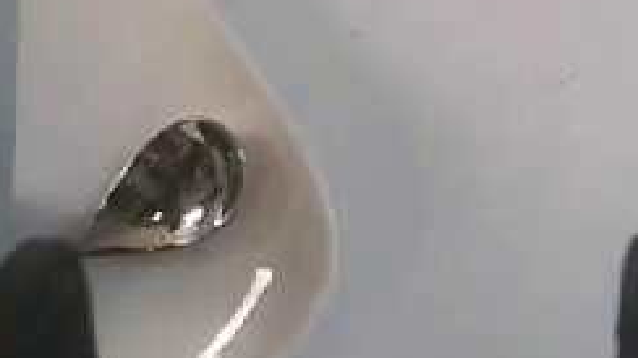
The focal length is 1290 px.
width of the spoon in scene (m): 0.027
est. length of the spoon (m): 0.040
